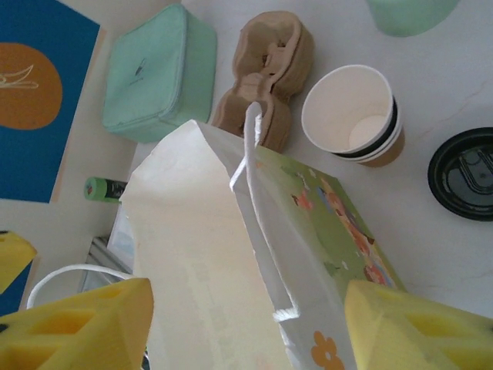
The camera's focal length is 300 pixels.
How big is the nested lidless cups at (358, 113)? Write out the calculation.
Actual span ≈ 9.8 cm
Opposite edges: (305, 100), (402, 125)
Span in the image = √((402 - 305)² + (125 - 100)²) = 100 px
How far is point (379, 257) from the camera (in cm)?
34.8
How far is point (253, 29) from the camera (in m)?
0.444
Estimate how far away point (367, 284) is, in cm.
8.6
